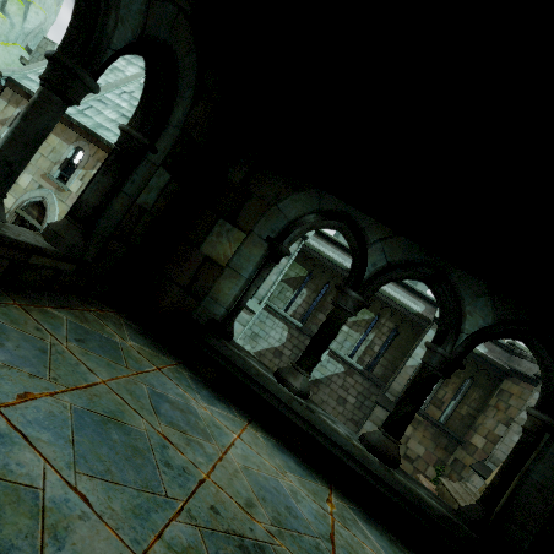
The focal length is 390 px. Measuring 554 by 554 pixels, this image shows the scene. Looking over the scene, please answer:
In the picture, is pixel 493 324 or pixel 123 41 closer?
pixel 123 41

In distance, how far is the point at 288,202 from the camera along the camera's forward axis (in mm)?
4107

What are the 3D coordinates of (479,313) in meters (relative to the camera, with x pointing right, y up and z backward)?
(1.79, -0.31, -3.77)

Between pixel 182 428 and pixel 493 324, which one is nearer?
pixel 182 428

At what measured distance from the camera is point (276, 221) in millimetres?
4097

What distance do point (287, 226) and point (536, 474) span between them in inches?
117

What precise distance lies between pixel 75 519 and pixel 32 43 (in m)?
33.2

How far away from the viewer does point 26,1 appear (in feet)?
75.2

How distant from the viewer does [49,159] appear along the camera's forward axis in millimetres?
17083

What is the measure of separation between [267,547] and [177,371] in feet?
5.82

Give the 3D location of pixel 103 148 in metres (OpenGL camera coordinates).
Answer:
(-7.82, 5.78, -16.58)

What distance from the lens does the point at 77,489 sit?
1.56 metres

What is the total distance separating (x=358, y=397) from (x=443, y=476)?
4395 mm

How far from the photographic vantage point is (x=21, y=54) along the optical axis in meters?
23.2

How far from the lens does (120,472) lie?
72.0 inches

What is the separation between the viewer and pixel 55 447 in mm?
1667

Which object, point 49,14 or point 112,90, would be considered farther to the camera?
point 49,14

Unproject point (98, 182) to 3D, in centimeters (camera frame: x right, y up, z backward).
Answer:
(-152, 81, -315)

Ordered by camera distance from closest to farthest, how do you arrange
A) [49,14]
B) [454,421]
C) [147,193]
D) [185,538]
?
[185,538] < [147,193] < [454,421] < [49,14]

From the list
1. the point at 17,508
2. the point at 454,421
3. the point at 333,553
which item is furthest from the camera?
the point at 454,421

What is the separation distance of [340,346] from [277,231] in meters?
15.9

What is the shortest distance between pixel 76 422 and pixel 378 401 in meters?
17.6

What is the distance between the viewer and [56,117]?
233cm
